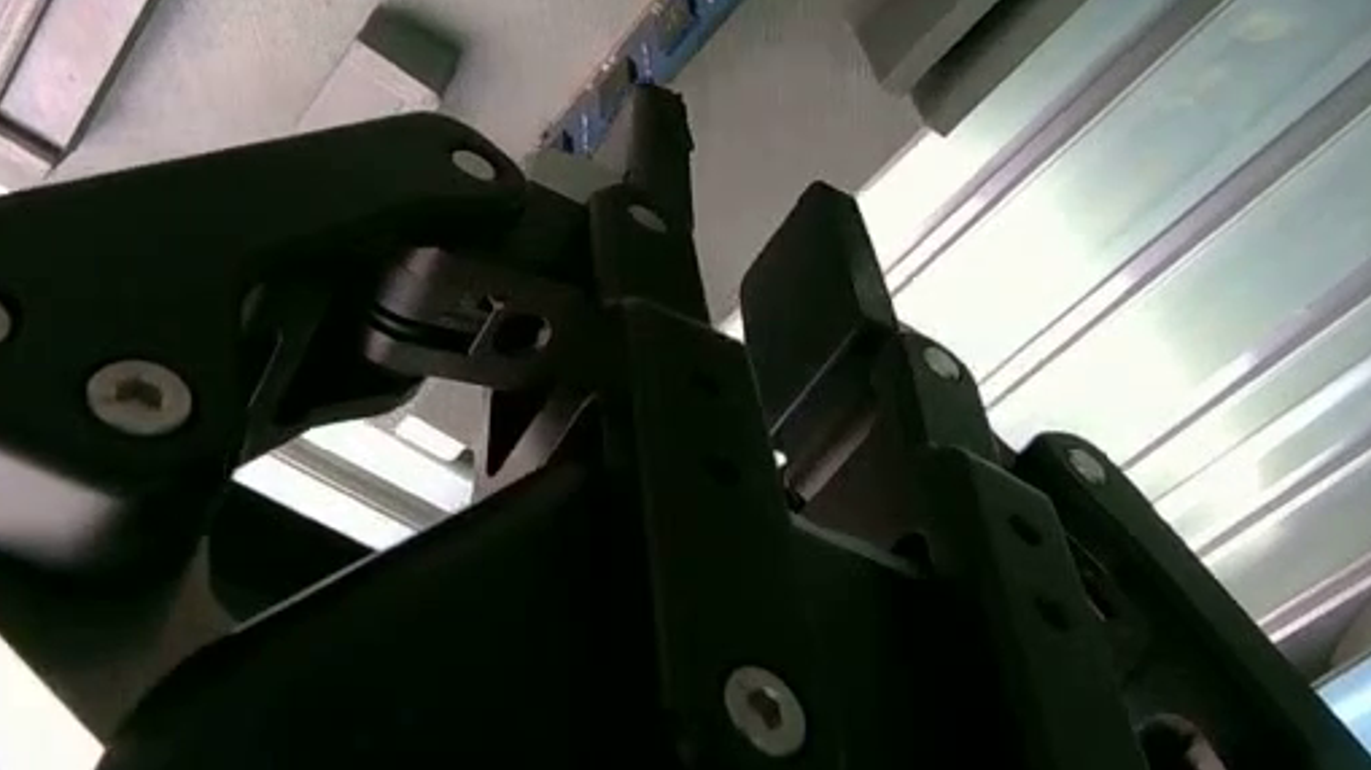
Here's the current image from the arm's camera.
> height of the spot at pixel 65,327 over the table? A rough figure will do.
0.12 m.
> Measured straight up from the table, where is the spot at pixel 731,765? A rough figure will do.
0.14 m.
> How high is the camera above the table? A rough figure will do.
0.17 m.
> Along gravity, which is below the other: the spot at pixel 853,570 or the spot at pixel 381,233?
The spot at pixel 381,233.
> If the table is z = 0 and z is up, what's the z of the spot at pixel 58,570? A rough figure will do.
0.13 m.
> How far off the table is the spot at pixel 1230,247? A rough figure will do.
0.00 m.
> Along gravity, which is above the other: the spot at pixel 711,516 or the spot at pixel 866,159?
The spot at pixel 711,516.
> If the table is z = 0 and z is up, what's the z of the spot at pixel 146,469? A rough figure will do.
0.13 m.
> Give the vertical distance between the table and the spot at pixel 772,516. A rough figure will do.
0.12 m.
